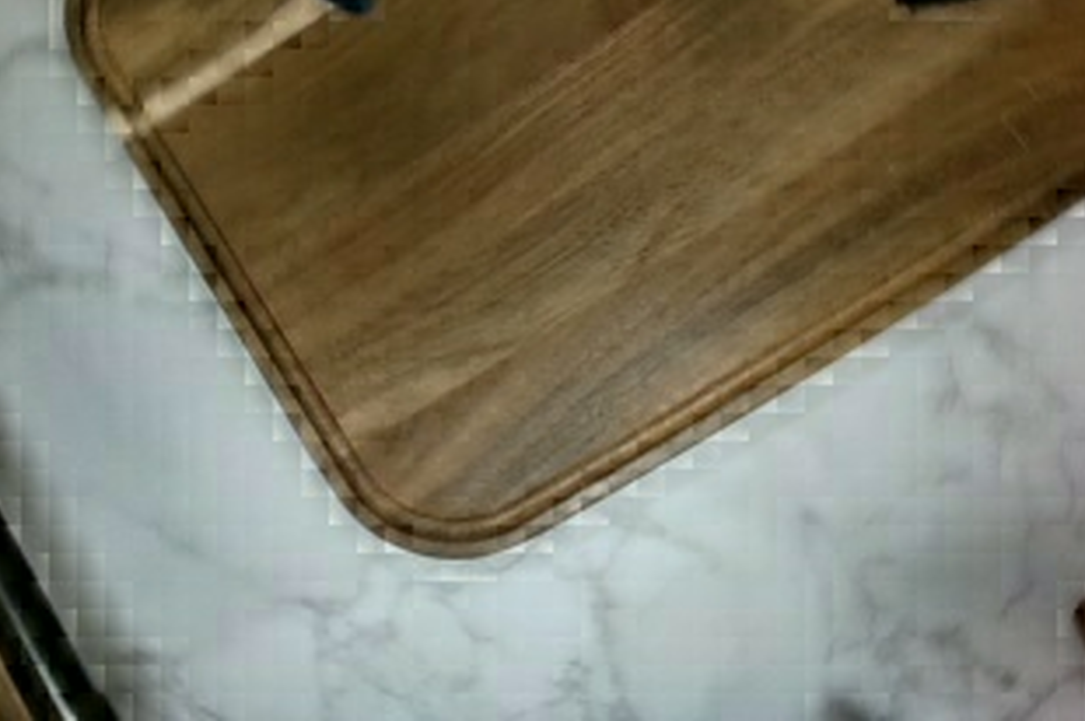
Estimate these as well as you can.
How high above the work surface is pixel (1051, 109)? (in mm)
17 millimeters
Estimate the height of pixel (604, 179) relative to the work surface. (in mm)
17 millimeters
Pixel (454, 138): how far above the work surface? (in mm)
17 millimeters
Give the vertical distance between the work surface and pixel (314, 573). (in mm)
0 millimeters
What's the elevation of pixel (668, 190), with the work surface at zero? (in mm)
16 millimeters
